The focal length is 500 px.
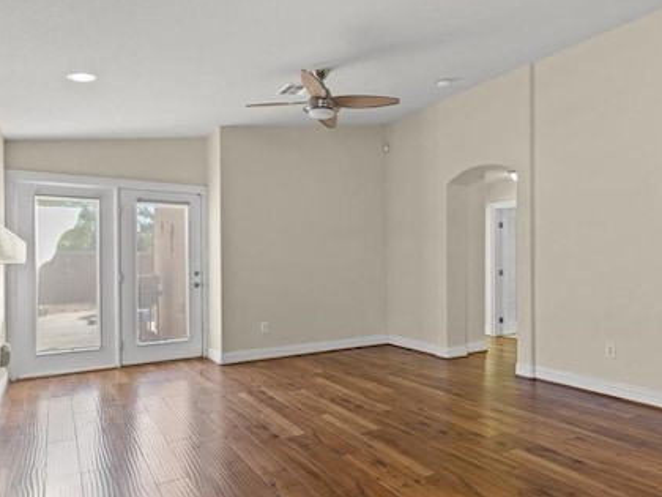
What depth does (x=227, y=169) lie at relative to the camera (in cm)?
582

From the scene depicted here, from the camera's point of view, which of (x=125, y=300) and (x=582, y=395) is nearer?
(x=582, y=395)

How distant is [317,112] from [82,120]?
2.31 metres

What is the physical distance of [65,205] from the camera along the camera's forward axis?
213 inches

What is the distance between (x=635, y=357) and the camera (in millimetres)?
3919

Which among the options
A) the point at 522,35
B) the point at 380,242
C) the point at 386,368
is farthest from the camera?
the point at 380,242

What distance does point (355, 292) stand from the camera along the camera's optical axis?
259 inches

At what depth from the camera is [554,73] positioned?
4580mm

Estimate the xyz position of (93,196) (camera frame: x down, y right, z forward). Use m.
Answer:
(-0.56, -2.56, 5.52)

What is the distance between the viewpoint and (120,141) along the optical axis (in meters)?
5.71

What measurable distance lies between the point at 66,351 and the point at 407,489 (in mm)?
4262

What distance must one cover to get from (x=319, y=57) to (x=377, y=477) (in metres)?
3.05

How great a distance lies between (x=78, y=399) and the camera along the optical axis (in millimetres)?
4354

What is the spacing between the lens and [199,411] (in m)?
3.96

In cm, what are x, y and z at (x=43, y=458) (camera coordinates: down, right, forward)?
(129, -177, 308)

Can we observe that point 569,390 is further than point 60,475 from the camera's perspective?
Yes

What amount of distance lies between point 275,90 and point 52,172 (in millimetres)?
2557

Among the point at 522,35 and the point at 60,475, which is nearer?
the point at 60,475

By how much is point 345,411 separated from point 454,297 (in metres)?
2.51

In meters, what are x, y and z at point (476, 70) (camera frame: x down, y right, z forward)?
(-1.71, 1.41, 4.79)

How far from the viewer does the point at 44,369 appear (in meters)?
5.22

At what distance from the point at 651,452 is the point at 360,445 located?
1.79 meters

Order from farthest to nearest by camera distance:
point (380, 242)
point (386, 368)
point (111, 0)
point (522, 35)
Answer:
point (380, 242), point (386, 368), point (522, 35), point (111, 0)
